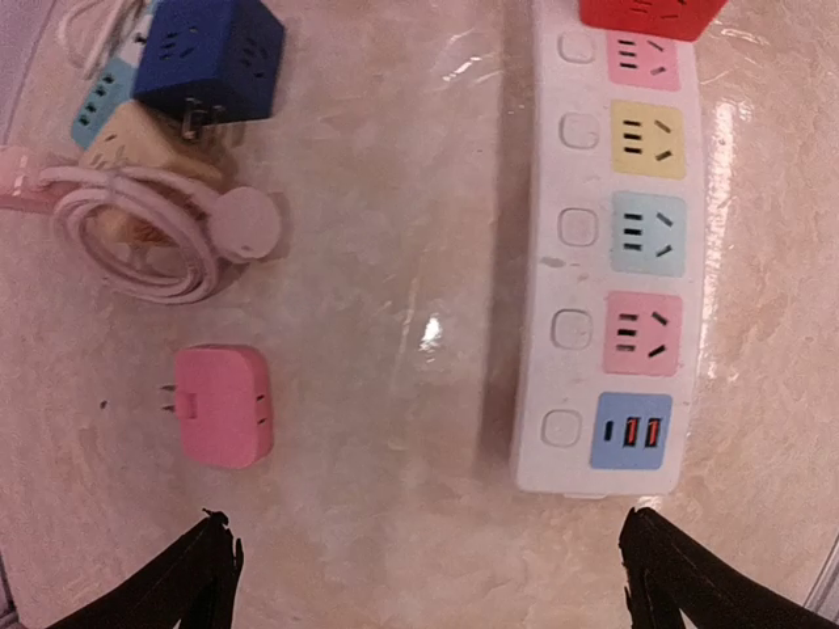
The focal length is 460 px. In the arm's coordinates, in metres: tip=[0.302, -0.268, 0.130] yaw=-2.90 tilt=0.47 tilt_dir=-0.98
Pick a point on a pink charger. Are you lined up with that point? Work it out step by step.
Pink charger: pixel (223, 383)
Spot straight below the gripper: (468, 422)
Gap right in the image ~ -0.114 m
Gap up in the image ~ 0.019 m
Image right, in the arm's axes = (cos(yaw), sin(yaw)) = (cos(-2.90), sin(-2.90)) = (-0.971, -0.239)
Image up, in the arm's axes = (-sin(yaw), cos(yaw)) = (0.239, -0.971)
Move = gap right * image right + gap up * image up = -0.114 * (-0.971, -0.239) + 0.019 * (0.239, -0.971) = (0.115, 0.009) m
Target = tip + move = (0.302, -0.268) + (0.115, 0.009) = (0.417, -0.259) m
Distance to move = sqrt(0.115**2 + 0.009**2) = 0.115 m
Lined up (within 0.02 m)? 0.115 >= 0.02, so no
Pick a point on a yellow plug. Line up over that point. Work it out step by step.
Yellow plug: pixel (135, 138)
Spot straight below the gripper: (468, 422)
Gap right in the image ~ -0.140 m
Gap up in the image ~ 0.133 m
Image right, in the arm's axes = (cos(yaw), sin(yaw)) = (cos(-2.90), sin(-2.90)) = (-0.971, -0.239)
Image up, in the arm's axes = (-sin(yaw), cos(yaw)) = (0.239, -0.971)
Move = gap right * image right + gap up * image up = -0.140 * (-0.971, -0.239) + 0.133 * (0.239, -0.971) = (0.168, -0.096) m
Target = tip + move = (0.302, -0.268) + (0.168, -0.096) = (0.470, -0.364) m
Distance to move = sqrt(0.168**2 + (-0.096)**2) = 0.193 m
Lined up before the move (within 0.02 m)? 0.193 >= 0.02, so no
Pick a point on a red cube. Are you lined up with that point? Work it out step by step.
Red cube: pixel (671, 20)
Spot straight below the gripper: (468, 422)
Gap right in the image ~ 0.094 m
Gap up in the image ~ 0.168 m
Image right, in the arm's axes = (cos(yaw), sin(yaw)) = (cos(-2.90), sin(-2.90)) = (-0.971, -0.239)
Image up, in the arm's axes = (-sin(yaw), cos(yaw)) = (0.239, -0.971)
Move = gap right * image right + gap up * image up = 0.094 * (-0.971, -0.239) + 0.168 * (0.239, -0.971) = (-0.051, -0.186) m
Target = tip + move = (0.302, -0.268) + (-0.051, -0.186) = (0.251, -0.454) m
Distance to move = sqrt((-0.051)**2 + (-0.186)**2) = 0.193 m
Lined up (within 0.02 m)? 0.193 >= 0.02, so no
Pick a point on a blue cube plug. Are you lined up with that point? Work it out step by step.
Blue cube plug: pixel (214, 51)
Spot straight below the gripper: (468, 422)
Gap right in the image ~ -0.095 m
Gap up in the image ~ 0.162 m
Image right, in the arm's axes = (cos(yaw), sin(yaw)) = (cos(-2.90), sin(-2.90)) = (-0.971, -0.239)
Image up, in the arm's axes = (-sin(yaw), cos(yaw)) = (0.239, -0.971)
Move = gap right * image right + gap up * image up = -0.095 * (-0.971, -0.239) + 0.162 * (0.239, -0.971) = (0.131, -0.135) m
Target = tip + move = (0.302, -0.268) + (0.131, -0.135) = (0.433, -0.403) m
Distance to move = sqrt(0.131**2 + (-0.135)**2) = 0.188 m
Lined up (within 0.02 m)? 0.188 >= 0.02, so no
